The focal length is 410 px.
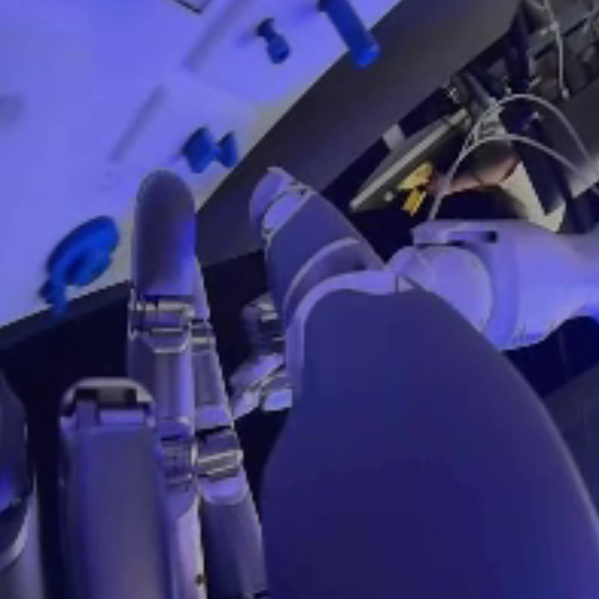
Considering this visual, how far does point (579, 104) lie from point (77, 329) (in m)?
1.54

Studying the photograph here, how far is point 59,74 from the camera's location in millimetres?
155

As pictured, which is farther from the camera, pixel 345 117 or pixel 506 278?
pixel 345 117

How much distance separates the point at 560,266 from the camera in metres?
0.38

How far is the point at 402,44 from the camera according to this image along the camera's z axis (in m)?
0.41

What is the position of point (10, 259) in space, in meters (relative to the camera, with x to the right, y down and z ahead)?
(-0.191, -0.026, 0.231)

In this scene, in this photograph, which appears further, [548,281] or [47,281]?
[548,281]

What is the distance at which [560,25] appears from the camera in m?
1.13

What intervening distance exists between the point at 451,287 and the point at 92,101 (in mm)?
292

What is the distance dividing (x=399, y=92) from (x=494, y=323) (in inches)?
12.96

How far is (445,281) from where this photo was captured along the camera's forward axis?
0.34 meters

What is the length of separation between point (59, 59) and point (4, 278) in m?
0.15

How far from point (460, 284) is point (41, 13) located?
1.091 feet

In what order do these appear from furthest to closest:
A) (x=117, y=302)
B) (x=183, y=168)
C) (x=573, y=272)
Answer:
(x=117, y=302) → (x=573, y=272) → (x=183, y=168)

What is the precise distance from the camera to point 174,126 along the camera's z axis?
255 mm

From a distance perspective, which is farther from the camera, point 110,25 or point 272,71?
point 272,71

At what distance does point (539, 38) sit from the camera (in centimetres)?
110.5

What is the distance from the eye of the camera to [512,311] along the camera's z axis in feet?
1.18

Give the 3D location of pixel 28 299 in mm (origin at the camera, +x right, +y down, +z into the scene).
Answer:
(-220, -5, 289)

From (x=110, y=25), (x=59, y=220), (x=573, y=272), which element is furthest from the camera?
(x=573, y=272)

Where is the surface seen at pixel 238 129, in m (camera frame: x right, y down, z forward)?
(-0.048, -0.112, 0.324)

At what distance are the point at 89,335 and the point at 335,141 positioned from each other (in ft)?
1.29

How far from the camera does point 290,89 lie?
33.1cm
